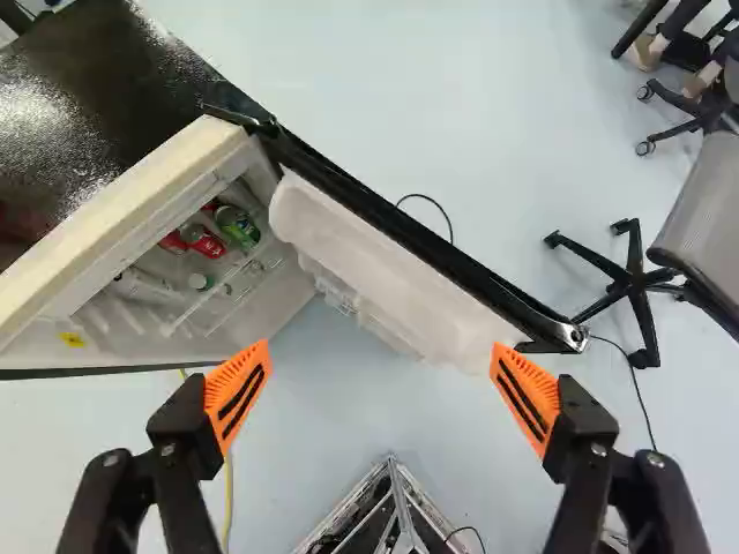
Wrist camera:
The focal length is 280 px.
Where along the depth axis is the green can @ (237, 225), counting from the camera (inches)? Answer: 25 in
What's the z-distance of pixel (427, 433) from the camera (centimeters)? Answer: 102 cm
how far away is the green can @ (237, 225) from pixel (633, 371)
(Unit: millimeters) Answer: 1535 mm
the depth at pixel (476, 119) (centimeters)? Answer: 137 cm
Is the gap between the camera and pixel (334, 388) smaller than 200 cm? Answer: yes
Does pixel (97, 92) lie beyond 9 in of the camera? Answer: yes
